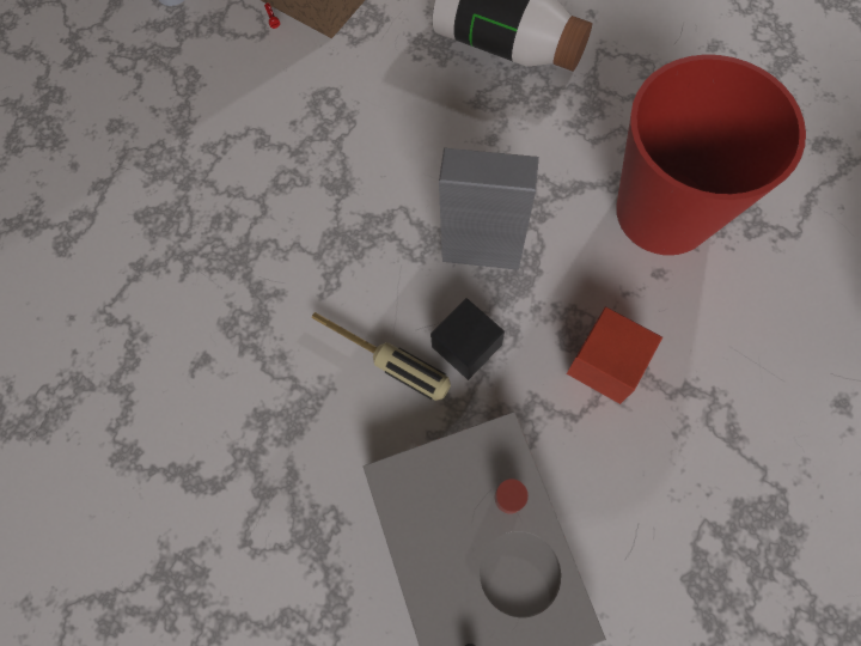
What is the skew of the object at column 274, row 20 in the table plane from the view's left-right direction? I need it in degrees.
~68 deg

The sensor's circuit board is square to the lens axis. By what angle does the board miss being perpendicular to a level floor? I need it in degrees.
~71 deg

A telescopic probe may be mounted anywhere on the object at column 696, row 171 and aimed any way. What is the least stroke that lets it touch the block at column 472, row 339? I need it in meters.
~0.10m

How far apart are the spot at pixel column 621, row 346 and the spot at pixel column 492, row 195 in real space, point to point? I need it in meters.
~0.10m

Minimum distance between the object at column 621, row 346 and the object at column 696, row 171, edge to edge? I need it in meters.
~0.05m

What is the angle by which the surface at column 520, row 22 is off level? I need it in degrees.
~37 deg

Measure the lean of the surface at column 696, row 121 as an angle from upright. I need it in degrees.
~8 deg

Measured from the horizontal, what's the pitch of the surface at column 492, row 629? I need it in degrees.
~0 deg

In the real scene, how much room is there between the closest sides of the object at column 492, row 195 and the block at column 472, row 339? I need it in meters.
~0.03m

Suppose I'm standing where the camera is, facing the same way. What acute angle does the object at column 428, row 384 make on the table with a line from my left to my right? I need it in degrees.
~31 deg

